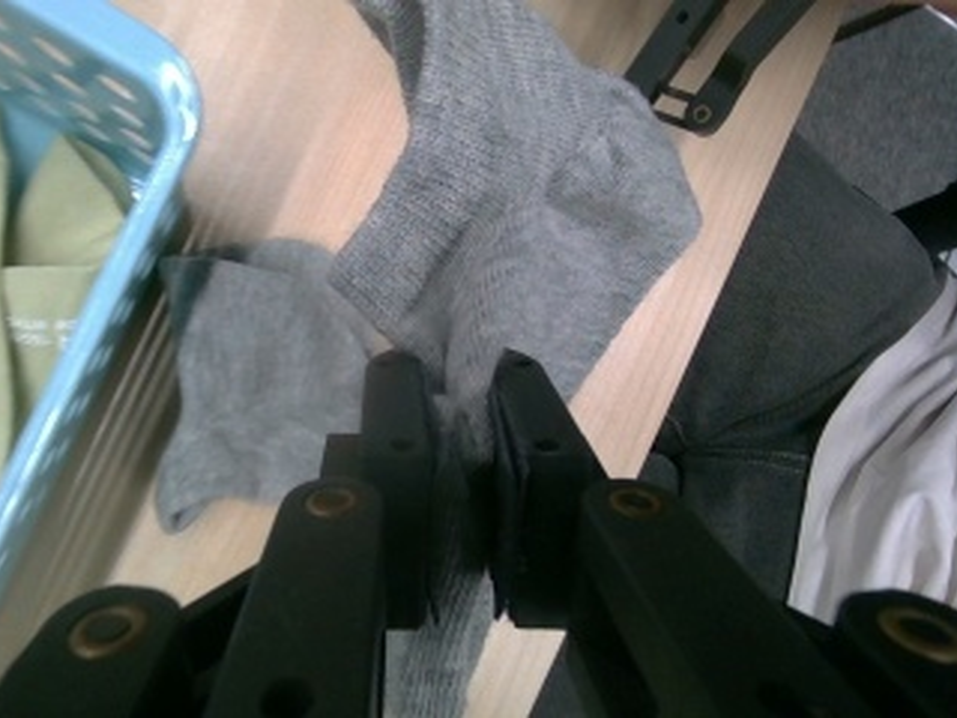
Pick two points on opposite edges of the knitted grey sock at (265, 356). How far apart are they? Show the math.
Physical size ≈ 8.2 cm
Endpoints: (262, 497), (269, 243)
Size in the image = sqrt((269 - 262)^2 + (497 - 243)^2) = 254 px
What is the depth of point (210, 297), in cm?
18.4
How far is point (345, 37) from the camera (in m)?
0.226
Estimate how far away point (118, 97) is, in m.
0.151
